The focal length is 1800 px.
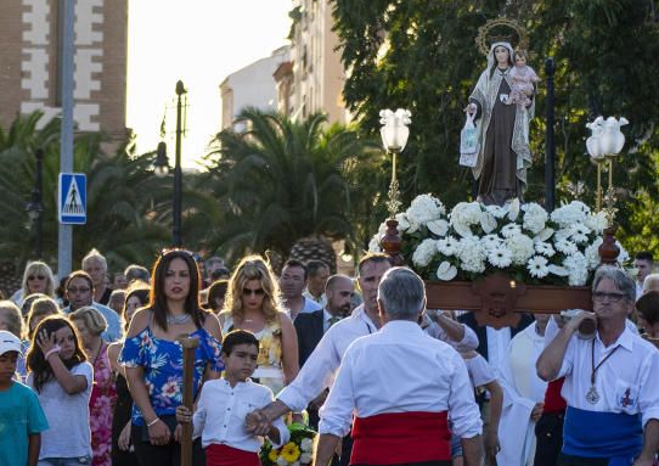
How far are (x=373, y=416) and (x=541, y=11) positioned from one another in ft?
66.0

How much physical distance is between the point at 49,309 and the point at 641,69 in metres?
16.1

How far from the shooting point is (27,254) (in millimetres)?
34840

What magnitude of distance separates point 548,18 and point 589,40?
1410 millimetres

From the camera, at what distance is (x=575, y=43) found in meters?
26.1

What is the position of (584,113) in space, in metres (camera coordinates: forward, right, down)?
(27.99, 3.90, -1.82)

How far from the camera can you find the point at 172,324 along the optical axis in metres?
10.2

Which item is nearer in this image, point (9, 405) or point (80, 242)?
point (9, 405)

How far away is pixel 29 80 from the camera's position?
56.2 metres

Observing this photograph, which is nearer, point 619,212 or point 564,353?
point 564,353

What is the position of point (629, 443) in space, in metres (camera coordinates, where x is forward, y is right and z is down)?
(9.60, 1.58, 1.11)

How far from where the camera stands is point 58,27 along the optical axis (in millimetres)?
56778

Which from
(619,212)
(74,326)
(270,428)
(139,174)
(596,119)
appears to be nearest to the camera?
(270,428)

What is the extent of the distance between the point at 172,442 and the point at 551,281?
8.82 ft

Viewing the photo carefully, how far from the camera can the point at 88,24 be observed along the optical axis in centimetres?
5464

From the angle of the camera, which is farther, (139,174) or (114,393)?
(139,174)

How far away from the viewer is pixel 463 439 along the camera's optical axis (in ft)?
28.6

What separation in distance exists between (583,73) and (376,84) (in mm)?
4933

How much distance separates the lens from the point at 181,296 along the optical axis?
10.2 metres

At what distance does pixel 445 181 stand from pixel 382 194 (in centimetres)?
221

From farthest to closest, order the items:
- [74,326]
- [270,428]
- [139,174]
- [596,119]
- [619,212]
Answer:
[139,174] → [619,212] → [596,119] → [74,326] → [270,428]

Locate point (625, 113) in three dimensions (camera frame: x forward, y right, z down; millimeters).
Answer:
(26914, 4349, -1747)

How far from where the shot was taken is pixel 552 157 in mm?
26877
